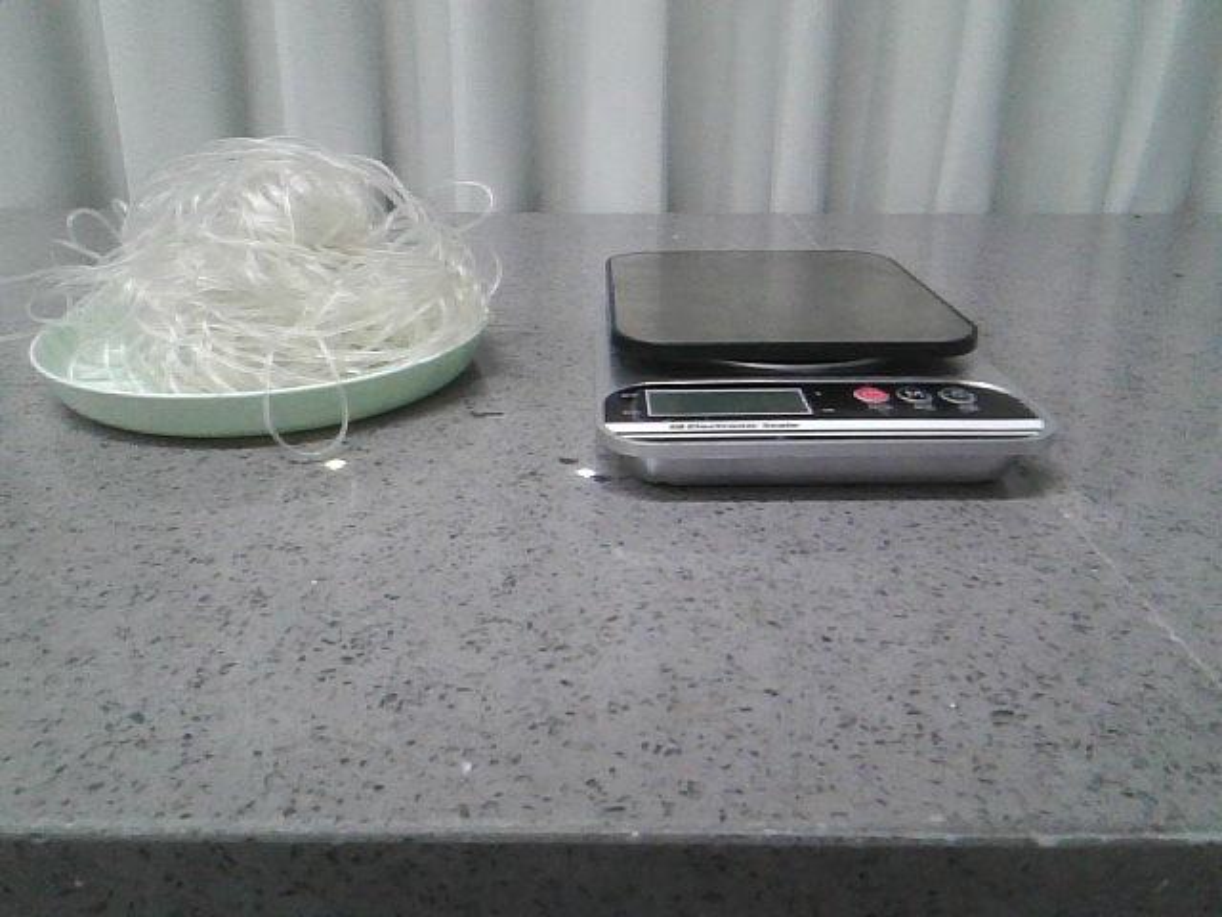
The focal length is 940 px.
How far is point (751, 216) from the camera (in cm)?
81.9
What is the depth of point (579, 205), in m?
0.789
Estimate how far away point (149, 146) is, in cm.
74.7
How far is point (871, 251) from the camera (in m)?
0.835
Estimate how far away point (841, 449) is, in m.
0.286
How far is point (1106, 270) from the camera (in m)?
0.775
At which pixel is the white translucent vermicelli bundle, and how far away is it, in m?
(260, 264), 0.343 m
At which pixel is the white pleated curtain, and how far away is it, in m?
(564, 107), 0.804 m
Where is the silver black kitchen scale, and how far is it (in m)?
(783, 369), 0.343 m
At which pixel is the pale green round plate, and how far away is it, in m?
(220, 377), 0.343 m
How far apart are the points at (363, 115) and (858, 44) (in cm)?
40.7
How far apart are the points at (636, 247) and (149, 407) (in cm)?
50.7
